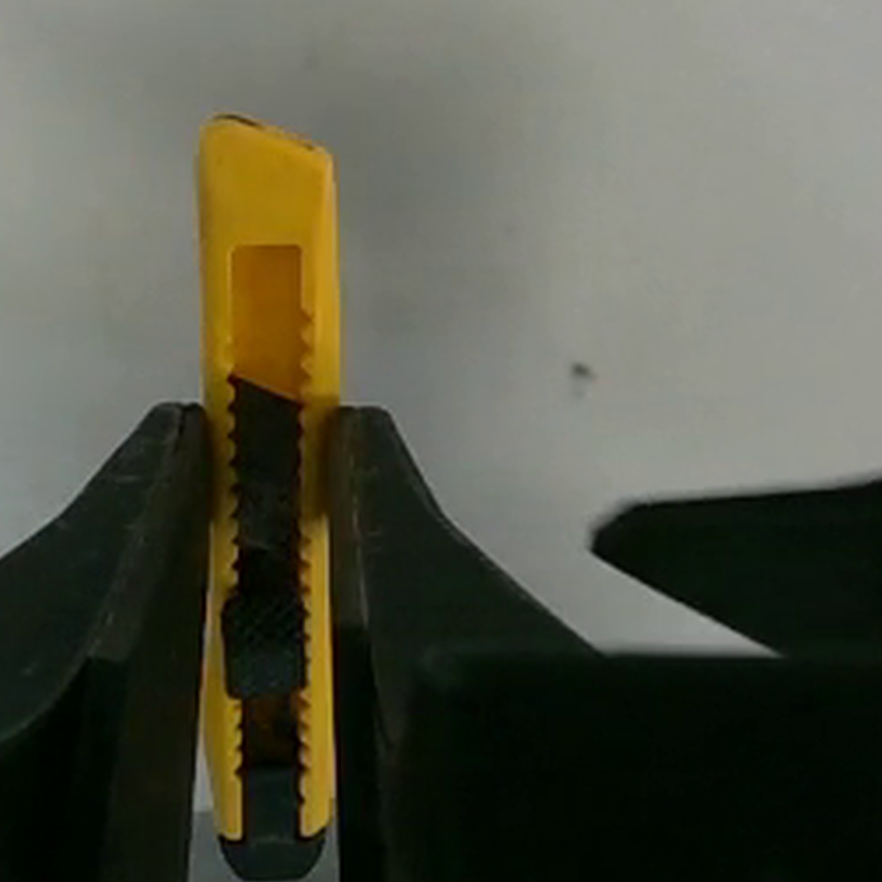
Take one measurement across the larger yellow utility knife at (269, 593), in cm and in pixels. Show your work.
Real span ~ 8.0 cm
Edges: (269, 131), (269, 876)
Apparent span = 876 - 131 = 745 px
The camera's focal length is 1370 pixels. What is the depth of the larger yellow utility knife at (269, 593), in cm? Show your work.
Depth = focal length * real span / apparent span = 1370 * 8.0 / 745 = 14.7 cm
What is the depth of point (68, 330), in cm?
23.7
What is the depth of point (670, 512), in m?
0.239
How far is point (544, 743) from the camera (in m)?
0.033
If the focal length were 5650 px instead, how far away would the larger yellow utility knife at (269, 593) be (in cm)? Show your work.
Depth = focal length * real span / apparent span = 5650 * 8.0 / 745 = 60.7 cm
